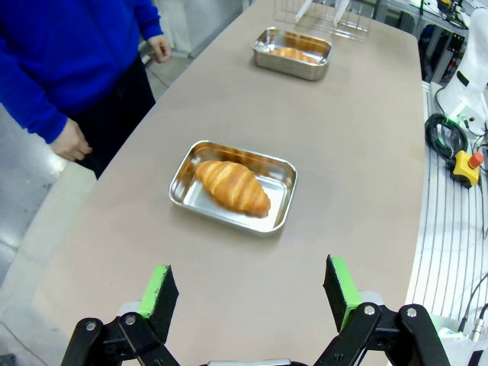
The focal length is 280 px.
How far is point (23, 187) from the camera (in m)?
1.53
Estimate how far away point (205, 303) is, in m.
0.39
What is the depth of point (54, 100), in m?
0.51
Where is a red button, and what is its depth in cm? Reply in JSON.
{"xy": [476, 159], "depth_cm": 54.9}
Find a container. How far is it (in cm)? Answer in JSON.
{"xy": [275, 173], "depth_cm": 47.0}
